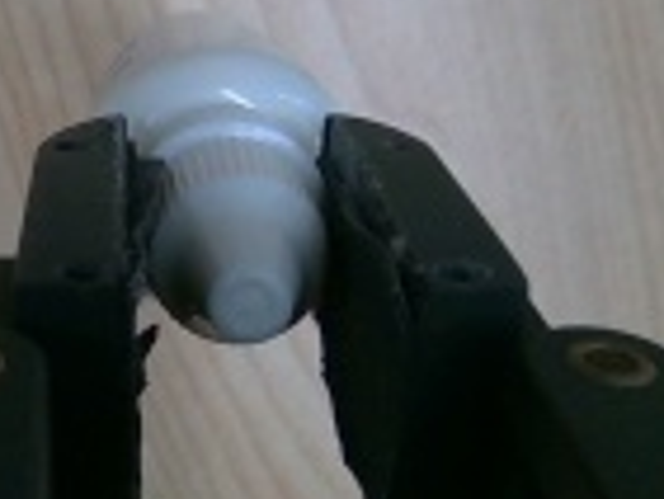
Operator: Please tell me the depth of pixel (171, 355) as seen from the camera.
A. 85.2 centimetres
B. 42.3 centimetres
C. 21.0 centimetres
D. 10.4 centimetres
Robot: C. 21.0 centimetres
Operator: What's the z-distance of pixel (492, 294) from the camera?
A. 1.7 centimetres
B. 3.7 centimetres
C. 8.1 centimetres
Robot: C. 8.1 centimetres
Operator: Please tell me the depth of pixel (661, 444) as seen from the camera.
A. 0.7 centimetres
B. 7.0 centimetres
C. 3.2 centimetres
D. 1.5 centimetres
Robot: B. 7.0 centimetres
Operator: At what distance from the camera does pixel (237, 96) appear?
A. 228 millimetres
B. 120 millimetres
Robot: B. 120 millimetres
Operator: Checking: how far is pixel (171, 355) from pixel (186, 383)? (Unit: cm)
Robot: 0.7 centimetres
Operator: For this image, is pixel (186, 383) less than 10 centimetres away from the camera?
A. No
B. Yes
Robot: A. No
